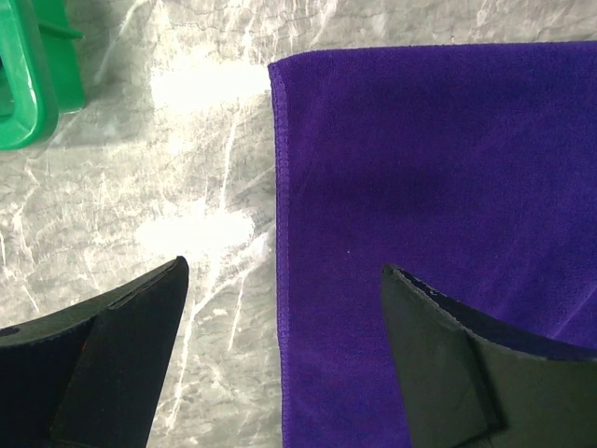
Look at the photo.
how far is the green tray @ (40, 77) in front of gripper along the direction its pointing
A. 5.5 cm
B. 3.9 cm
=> A. 5.5 cm
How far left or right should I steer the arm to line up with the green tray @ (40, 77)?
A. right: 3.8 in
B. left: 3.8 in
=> B. left: 3.8 in
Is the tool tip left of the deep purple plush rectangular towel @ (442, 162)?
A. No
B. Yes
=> B. Yes
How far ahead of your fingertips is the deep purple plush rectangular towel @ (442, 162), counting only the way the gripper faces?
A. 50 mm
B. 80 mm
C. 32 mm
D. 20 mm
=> B. 80 mm
